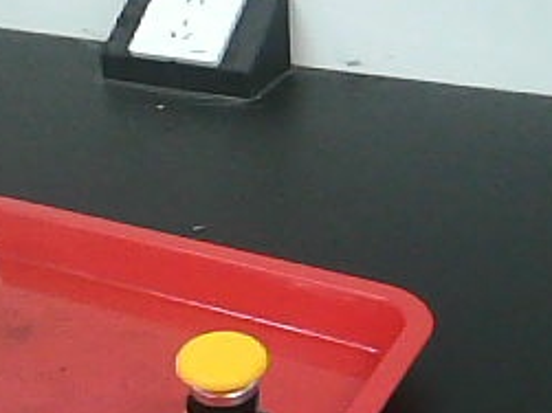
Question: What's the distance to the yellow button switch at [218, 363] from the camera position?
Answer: 45.3 cm.

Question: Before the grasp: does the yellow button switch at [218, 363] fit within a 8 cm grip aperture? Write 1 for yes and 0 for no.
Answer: 1

